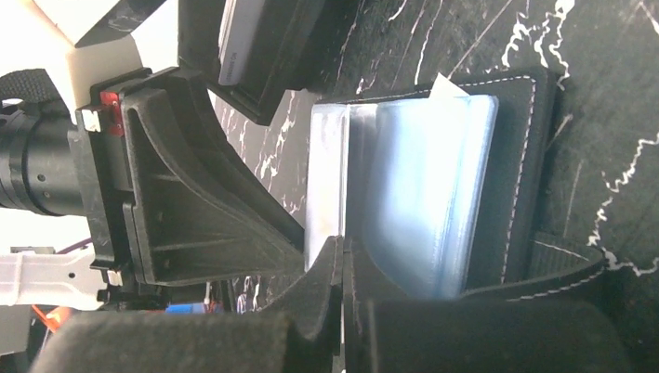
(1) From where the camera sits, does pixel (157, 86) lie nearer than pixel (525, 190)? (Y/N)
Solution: N
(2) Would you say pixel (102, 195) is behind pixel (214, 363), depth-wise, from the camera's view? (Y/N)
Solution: Y
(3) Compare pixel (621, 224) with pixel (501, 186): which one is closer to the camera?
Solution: pixel (621, 224)
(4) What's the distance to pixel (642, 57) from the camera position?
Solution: 3.1in
